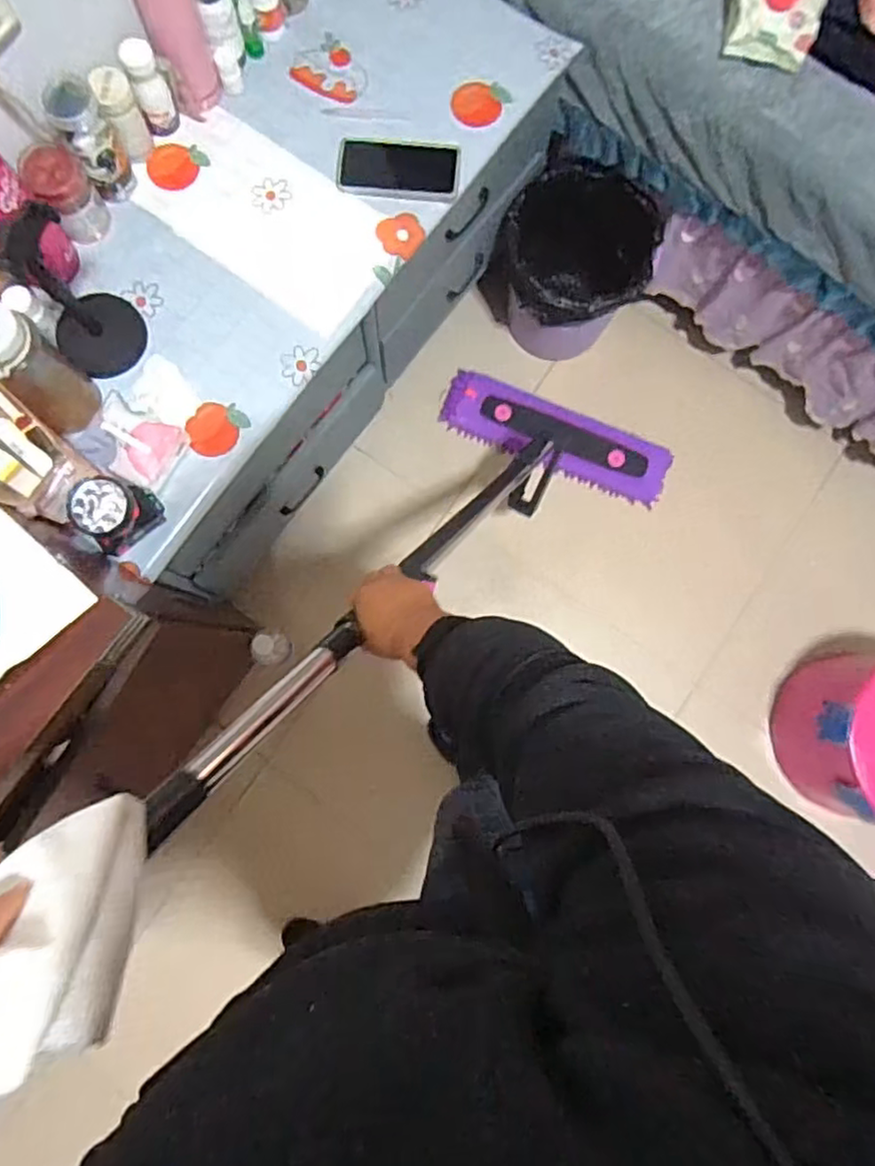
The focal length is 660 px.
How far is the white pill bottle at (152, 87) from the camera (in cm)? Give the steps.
Opposite edges: (128, 37), (171, 135)
Physical size across the view: about 14.1 cm
Size in pixels = sqrt((171 - 128)^2 + (135 - 37)^2) = 107 px
Distance from the camera = focal length * physical size / size in pixels = 660 * 14.1 / 107 = 87.0 cm
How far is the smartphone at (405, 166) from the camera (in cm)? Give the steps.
Opposite edges: (338, 164), (458, 175)
Physical size across the view: about 16.8 cm
Size in pixels = sqrt((458 - 338)^2 + (175 - 164)^2) = 121 px
Distance from the camera = focal length * physical size / size in pixels = 660 * 16.8 / 121 = 91.6 cm
